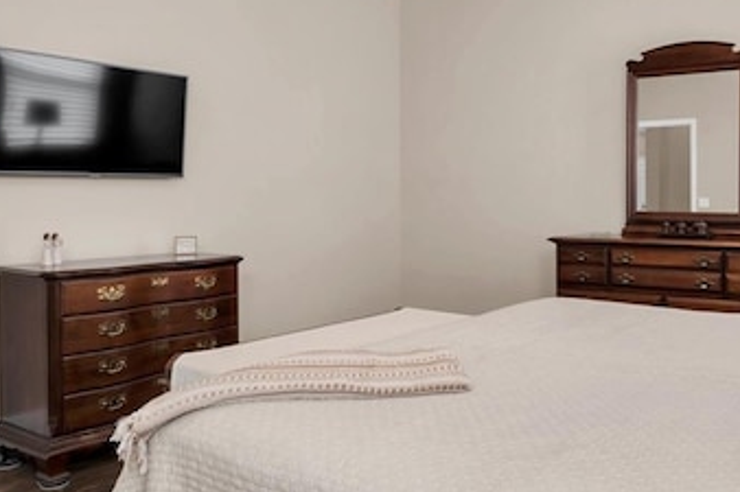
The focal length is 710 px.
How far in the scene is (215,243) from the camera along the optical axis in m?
4.25

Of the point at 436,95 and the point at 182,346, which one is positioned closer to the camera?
the point at 182,346

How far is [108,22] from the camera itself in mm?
3747

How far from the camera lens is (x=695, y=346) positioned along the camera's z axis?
6.62ft

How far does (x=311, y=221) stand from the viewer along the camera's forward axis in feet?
15.7

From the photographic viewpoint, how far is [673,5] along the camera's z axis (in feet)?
12.9

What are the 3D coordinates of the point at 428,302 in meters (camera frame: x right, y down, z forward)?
(0.44, 0.41, 5.24)

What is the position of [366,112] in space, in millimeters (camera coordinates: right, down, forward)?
(-6, -956, 5103)

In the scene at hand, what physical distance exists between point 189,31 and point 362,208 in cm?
167

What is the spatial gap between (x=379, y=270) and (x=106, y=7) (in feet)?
8.07

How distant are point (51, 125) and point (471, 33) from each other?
2.69 meters

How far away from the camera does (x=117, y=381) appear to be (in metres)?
3.34

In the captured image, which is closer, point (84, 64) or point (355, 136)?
point (84, 64)

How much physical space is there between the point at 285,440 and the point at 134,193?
2.74m

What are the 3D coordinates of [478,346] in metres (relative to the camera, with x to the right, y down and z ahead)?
(0.33, 0.30, 2.15)

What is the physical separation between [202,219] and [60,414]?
1343 mm

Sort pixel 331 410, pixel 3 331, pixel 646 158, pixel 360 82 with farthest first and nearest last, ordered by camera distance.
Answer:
pixel 360 82 → pixel 646 158 → pixel 3 331 → pixel 331 410

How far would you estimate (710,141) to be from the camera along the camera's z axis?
12.5 feet

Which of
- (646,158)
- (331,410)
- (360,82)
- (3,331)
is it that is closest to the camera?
(331,410)

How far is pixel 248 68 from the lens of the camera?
172 inches

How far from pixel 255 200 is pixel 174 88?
831 millimetres

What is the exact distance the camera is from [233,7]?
4.26m
